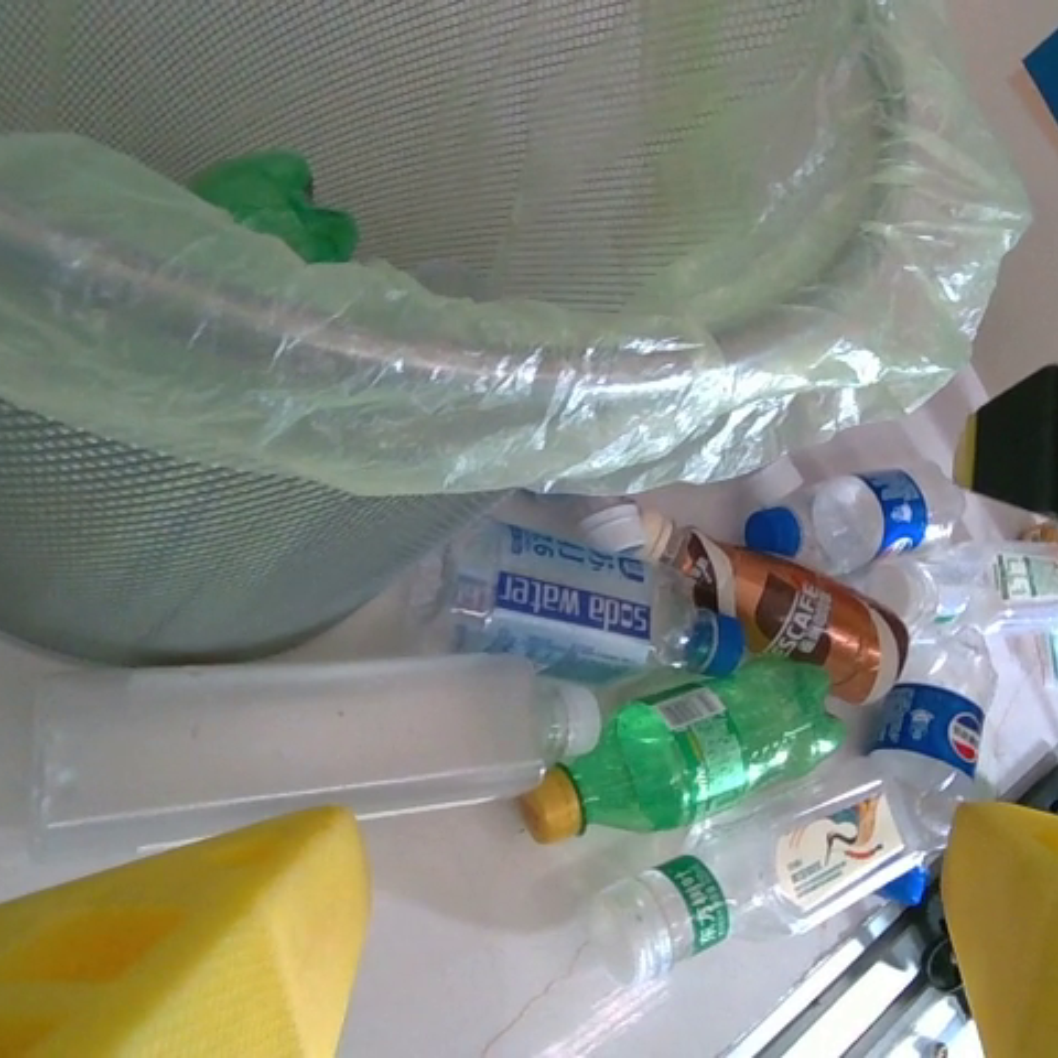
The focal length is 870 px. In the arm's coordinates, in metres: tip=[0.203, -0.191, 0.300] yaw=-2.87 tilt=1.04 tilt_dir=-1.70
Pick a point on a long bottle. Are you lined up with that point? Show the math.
Long bottle: pixel (150, 754)
Where the gripper would land if lowered straight down: (222, 935)
Offset right in the image: about -0.038 m
Offset up in the image: about 0.052 m
Image right, in the arm's axes = (cos(yaw), sin(yaw)) = (cos(-2.87), sin(-2.87)) = (-0.963, -0.268)
Image up, in the arm's axes = (-sin(yaw), cos(yaw)) = (0.268, -0.963)
Move = offset right * image right + offset up * image up = -0.038 * (-0.963, -0.268) + 0.052 * (0.268, -0.963) = (0.051, -0.040) m
Target = tip + move = (0.203, -0.191) + (0.051, -0.040) = (0.254, -0.231) m
Distance to move = sqrt(0.051^2 + (-0.040)^2) = 0.065 m
Lined up (within 0.02 m)? 0.065 >= 0.02, so no
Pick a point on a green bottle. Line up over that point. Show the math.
Green bottle: pixel (679, 754)
Where the gripper would land if lowered straight down: (222, 935)
Offset right in the image: about 0.163 m
Offset up in the image: about 0.072 m
Image right, in the arm's axes = (cos(yaw), sin(yaw)) = (cos(-2.87), sin(-2.87)) = (-0.963, -0.268)
Image up, in the arm's axes = (-sin(yaw), cos(yaw)) = (0.268, -0.963)
Move = offset right * image right + offset up * image up = 0.163 * (-0.963, -0.268) + 0.072 * (0.268, -0.963) = (-0.138, -0.113) m
Target = tip + move = (0.203, -0.191) + (-0.138, -0.113) = (0.065, -0.304) m
Distance to move = sqrt((-0.138)^2 + (-0.113)^2) = 0.178 m
Already lined up (within 0.02 m)? 0.178 >= 0.02, so no
